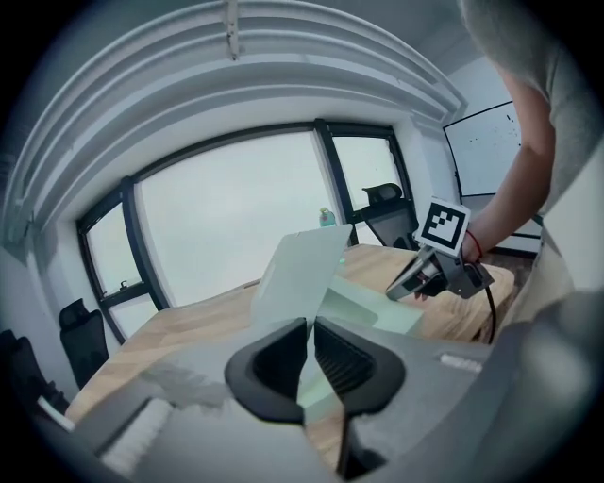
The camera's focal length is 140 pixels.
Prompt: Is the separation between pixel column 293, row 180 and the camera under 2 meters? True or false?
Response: true

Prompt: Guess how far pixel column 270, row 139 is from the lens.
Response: 953 millimeters

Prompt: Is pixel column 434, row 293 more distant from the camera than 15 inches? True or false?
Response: false

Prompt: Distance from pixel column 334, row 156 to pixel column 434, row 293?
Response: 1150 millimeters

